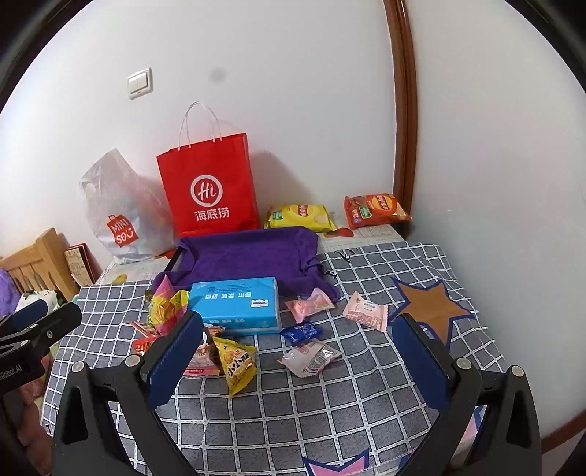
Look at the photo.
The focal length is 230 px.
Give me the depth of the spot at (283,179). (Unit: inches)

Close to 25.9 inches.

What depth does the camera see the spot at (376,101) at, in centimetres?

55.2 centimetres from the camera.

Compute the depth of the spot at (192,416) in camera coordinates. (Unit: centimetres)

Approximately 22.0 centimetres.

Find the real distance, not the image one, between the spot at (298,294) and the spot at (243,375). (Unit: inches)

Somewhere around 7.8 inches.

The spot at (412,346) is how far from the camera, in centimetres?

It's 8.2 centimetres away.

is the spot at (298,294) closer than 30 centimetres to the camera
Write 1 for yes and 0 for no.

0

